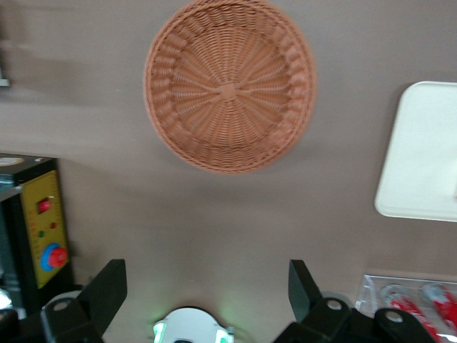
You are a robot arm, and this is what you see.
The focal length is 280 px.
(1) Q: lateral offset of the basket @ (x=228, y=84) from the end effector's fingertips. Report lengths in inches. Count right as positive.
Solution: +0.4
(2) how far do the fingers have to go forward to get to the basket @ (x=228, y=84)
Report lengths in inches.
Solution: 14.7
